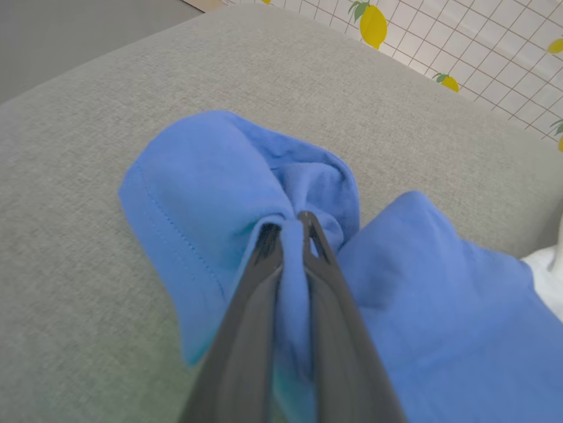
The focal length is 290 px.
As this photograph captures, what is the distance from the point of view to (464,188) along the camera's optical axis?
207 millimetres

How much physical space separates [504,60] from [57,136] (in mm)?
870

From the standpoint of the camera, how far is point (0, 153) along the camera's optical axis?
6.35 inches

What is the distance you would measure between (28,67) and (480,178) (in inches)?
37.49

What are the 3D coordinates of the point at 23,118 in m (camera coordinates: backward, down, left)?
(-0.179, -0.060, 0.169)

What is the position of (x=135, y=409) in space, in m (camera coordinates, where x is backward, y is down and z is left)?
(-0.111, 0.077, 0.057)

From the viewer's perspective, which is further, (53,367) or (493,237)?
(493,237)

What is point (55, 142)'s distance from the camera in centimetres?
17.0

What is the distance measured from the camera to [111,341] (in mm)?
120

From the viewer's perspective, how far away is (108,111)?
190mm

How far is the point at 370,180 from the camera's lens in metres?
0.192

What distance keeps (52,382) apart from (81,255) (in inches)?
2.08

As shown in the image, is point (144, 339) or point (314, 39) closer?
point (144, 339)

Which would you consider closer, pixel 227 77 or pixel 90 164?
pixel 90 164

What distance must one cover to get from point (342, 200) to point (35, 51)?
948 millimetres

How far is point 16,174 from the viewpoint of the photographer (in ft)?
0.505

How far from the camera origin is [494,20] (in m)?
0.600

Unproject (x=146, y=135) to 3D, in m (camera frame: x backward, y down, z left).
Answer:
(-0.182, -0.049, 0.087)

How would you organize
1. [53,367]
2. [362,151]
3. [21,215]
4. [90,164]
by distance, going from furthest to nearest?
1. [362,151]
2. [90,164]
3. [21,215]
4. [53,367]

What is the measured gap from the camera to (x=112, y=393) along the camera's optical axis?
11.2 centimetres

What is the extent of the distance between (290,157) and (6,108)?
0.646 ft

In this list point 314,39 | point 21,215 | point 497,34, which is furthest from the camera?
point 497,34

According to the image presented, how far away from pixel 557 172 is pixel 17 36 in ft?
3.754
